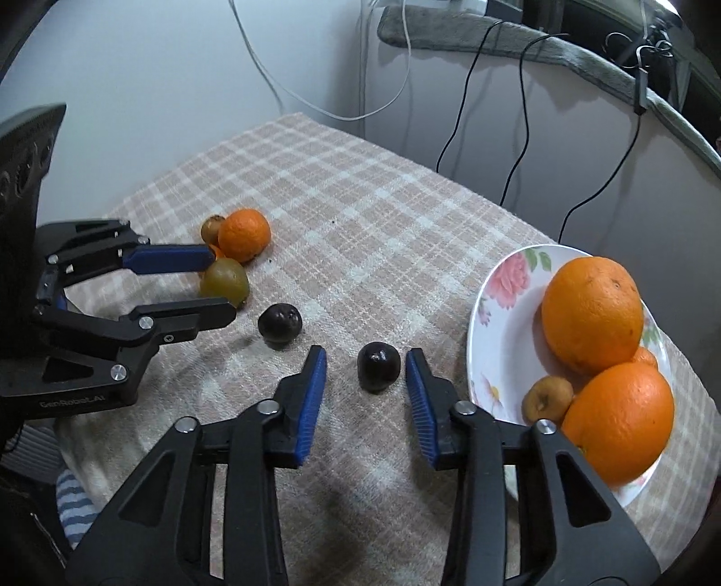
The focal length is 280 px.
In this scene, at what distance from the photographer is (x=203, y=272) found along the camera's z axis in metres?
0.156

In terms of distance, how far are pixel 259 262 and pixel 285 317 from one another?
0.218ft

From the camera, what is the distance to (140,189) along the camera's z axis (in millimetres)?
261

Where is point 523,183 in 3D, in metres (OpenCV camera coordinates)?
(0.251, -0.159, 0.360)

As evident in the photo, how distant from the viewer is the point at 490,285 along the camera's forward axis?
139 mm

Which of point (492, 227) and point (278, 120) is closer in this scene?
point (492, 227)

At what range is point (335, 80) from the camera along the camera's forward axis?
39.9 cm

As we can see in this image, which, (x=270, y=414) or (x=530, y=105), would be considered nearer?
(x=270, y=414)

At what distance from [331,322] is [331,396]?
0.044m

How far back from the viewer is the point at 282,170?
0.867 feet

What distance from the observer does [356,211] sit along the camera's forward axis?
22.1 cm

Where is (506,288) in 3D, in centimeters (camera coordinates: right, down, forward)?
(8.3, 0.2, 14.6)

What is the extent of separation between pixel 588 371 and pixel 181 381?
0.754 feet

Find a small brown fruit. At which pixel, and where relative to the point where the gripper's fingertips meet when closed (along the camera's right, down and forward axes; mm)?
[546, 398], offset (90, 20, -22)

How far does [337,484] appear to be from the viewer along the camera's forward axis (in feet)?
0.349

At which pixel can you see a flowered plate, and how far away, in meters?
(509,316), 0.143 meters

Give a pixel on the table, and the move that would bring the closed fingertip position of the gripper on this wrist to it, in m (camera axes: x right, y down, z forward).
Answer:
[376,218], offset (0.009, -0.090, 0.089)

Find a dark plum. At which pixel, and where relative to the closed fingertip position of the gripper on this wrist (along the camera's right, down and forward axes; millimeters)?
(379,364), offset (7, 1, -1)

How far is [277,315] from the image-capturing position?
142 mm

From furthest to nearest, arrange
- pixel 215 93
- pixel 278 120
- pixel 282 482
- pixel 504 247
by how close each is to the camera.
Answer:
pixel 278 120, pixel 215 93, pixel 504 247, pixel 282 482

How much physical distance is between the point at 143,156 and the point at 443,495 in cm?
44.7
